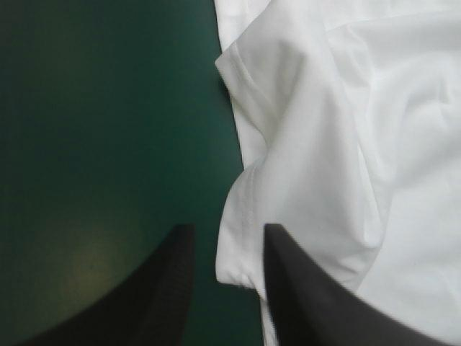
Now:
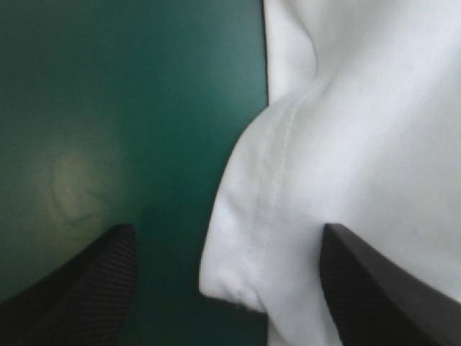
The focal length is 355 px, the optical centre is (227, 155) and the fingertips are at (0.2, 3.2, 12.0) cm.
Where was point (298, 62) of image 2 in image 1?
[256, 145]
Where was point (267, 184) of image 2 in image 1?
[245, 212]
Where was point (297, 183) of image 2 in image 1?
[260, 209]
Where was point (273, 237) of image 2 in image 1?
[253, 243]
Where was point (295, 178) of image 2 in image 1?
[258, 206]
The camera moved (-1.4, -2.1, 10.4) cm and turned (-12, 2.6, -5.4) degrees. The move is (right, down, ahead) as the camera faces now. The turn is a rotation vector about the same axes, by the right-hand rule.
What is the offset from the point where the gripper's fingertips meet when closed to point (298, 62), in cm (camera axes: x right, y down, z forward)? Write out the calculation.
In image 1: (256, 145)
Lens distortion: small
With the camera's turn undone = (256, 145) rotated by (12, -2.6, 5.4) degrees = (245, 71)
Disparity in x = 245 - 298 = -53 px
Pixels from centre = 245 - 227 = 18 px
Depth = (focal length × move right - pixels from centre × move ahead) / disparity = (355 × (-1.4) - 18 × 10.4) / (-53) = (-497 - 187.2) / (-53) = -684.2 / (-53) = 12.9 cm
Right of the camera = (x - centre x) × depth / focal length = (298 - 227) × 12.9 / 355 = 2.6 cm
Down from the camera = (y - centre y) × depth / focal length = (62 - 155) × 12.9 / 355 = -3.4 cm
Offset = (right, down, depth) - fingertips = (2.6, -3.4, 12.9) - (0.2, 3.2, 12.0) = (2.4, -6.6, 0.9) cm
Is that point where the fingertips would close? no
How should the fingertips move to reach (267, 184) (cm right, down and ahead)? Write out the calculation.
In image 1: (245, 212)
Lens distortion: small
With the camera's turn undone = (245, 212) rotated by (12, -2.6, 5.4) degrees = (227, 138)
Disparity in y = 138 - 184 = -46 px
Pixels from centre = 138 - 155 = -17 px
Depth = (focal length × move down - pixels from centre × move ahead) / disparity = (355 × (-2.1) - (-17) × 10.4) / (-46) = (-745.5 - (-176.8)) / (-46) = -568.7 / (-46) = 12.4 cm
Right of the camera = (x - centre x) × depth / focal length = (267 - 227) × 12.4 / 355 = 1.4 cm
Down from the camera = (y - centre y) × depth / focal length = (184 - 155) × 12.4 / 355 = 1.0 cm
Offset = (right, down, depth) - fingertips = (1.4, 1.0, 12.4) - (0.2, 3.2, 12.0) = (1.2, -2.2, 0.4) cm
Is that point where the fingertips would close? no
